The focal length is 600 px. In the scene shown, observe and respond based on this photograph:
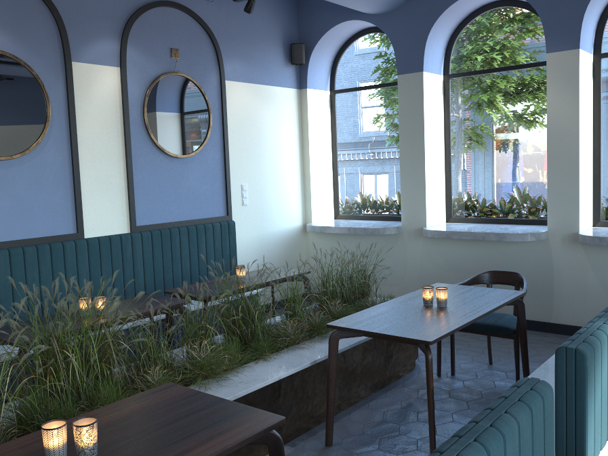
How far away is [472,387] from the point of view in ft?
14.8

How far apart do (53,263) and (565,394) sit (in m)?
4.11

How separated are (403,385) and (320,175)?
3.67 m

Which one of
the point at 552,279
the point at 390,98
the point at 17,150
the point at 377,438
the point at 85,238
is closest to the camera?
the point at 377,438

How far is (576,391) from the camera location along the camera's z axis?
7.70 feet

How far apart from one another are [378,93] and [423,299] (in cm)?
402

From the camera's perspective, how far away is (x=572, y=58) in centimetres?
547

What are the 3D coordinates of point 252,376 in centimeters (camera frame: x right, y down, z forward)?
(-30, 88, 358)

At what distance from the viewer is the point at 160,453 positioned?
6.66ft

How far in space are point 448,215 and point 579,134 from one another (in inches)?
71.7

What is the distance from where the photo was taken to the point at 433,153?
21.9ft

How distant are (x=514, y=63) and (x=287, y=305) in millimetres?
3817

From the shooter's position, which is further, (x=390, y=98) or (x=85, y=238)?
(x=390, y=98)

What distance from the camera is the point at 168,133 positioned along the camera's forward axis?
5967mm

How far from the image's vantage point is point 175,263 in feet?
19.7

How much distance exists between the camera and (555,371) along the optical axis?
239 centimetres

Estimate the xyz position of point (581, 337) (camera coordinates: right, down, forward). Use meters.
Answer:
(1.14, 0.45, 2.46)

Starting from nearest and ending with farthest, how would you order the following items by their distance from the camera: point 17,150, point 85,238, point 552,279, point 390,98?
point 17,150 → point 85,238 → point 552,279 → point 390,98

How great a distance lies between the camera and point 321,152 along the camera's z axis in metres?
7.73

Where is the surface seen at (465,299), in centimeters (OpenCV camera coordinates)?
(110, 49, 409)

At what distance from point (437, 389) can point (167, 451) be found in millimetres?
2894

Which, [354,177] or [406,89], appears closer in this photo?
[406,89]

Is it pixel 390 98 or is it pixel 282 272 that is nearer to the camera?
pixel 282 272
